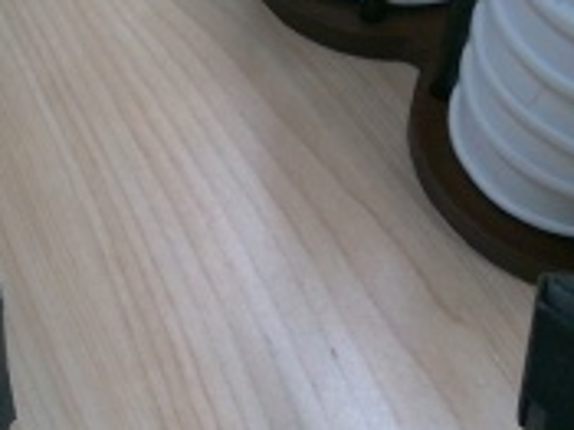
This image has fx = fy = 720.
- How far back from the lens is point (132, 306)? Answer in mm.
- approximately 193 mm
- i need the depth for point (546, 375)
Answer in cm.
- approximately 9.4 cm
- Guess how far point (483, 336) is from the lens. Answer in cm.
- approximately 19.0 cm
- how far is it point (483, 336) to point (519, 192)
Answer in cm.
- approximately 3.8 cm
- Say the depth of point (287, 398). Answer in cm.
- approximately 17.9 cm
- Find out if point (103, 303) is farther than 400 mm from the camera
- nope
